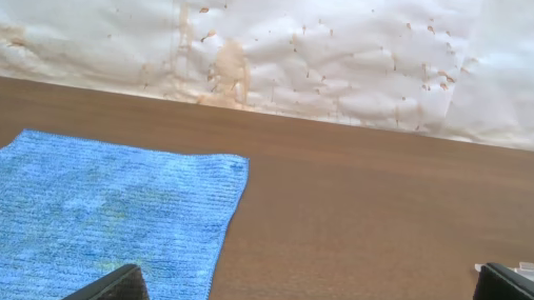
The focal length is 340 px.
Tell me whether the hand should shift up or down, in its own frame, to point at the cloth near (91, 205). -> Down.
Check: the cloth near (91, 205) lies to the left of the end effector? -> Yep.
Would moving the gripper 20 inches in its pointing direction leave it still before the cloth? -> Nope.
